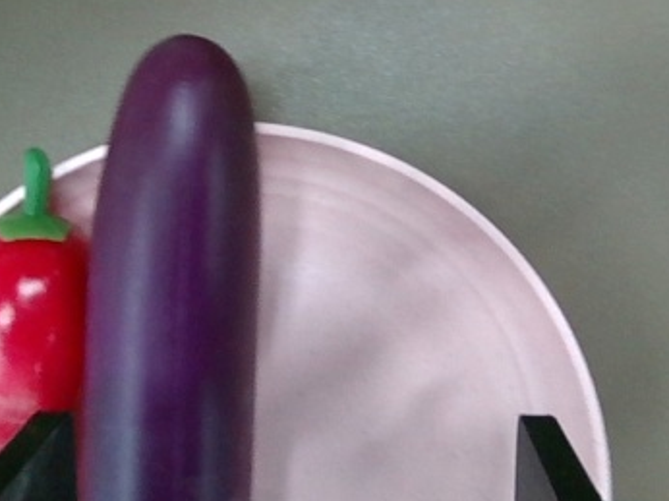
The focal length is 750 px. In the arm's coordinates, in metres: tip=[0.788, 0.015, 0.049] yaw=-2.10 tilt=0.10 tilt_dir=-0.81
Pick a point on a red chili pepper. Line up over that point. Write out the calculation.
Red chili pepper: pixel (28, 333)
Where the gripper would land: (305, 366)
Error right in the image ≈ -0.066 m
Error up in the image ≈ 0.018 m
Image right, in the arm's axes = (cos(yaw), sin(yaw)) = (cos(-2.10), sin(-2.10)) = (-0.505, -0.863)
Image up, in the arm's axes = (-sin(yaw), cos(yaw)) = (0.863, -0.505)
Move = error right * image right + error up * image up = -0.066 * (-0.505, -0.863) + 0.018 * (0.863, -0.505) = (0.049, 0.048) m
Target = tip + move = (0.788, 0.015) + (0.049, 0.048) = (0.837, 0.063) m
Distance to move = sqrt(0.049^2 + 0.048^2) = 0.069 m
Already lined up (within 0.02 m)? 0.069 >= 0.02, so no
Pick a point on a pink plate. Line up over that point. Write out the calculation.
Pink plate: pixel (379, 370)
Where the gripper would land: (305, 366)
Error right in the image ≈ 0.021 m
Error up in the image ≈ -0.002 m
Image right, in the arm's axes = (cos(yaw), sin(yaw)) = (cos(-2.10), sin(-2.10)) = (-0.505, -0.863)
Image up, in the arm's axes = (-sin(yaw), cos(yaw)) = (0.863, -0.505)
Move = error right * image right + error up * image up = 0.021 * (-0.505, -0.863) + (-0.002) * (0.863, -0.505) = (-0.012, -0.017) m
Target = tip + move = (0.788, 0.015) + (-0.012, -0.017) = (0.776, -0.002) m
Distance to move = sqrt((-0.012)^2 + (-0.017)^2) = 0.021 m
Already lined up (within 0.02 m)? 0.021 >= 0.02, so no
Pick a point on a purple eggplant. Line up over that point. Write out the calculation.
Purple eggplant: pixel (173, 333)
Where the gripper would land: (305, 366)
Error right in the image ≈ -0.027 m
Error up in the image ≈ 0.021 m
Image right, in the arm's axes = (cos(yaw), sin(yaw)) = (cos(-2.10), sin(-2.10)) = (-0.505, -0.863)
Image up, in the arm's axes = (-sin(yaw), cos(yaw)) = (0.863, -0.505)
Move = error right * image right + error up * image up = -0.027 * (-0.505, -0.863) + 0.021 * (0.863, -0.505) = (0.032, 0.013) m
Target = tip + move = (0.788, 0.015) + (0.032, 0.013) = (0.820, 0.028) m
Distance to move = sqrt(0.032^2 + 0.013^2) = 0.035 m
Already lined up (within 0.02 m)? 0.035 >= 0.02, so no
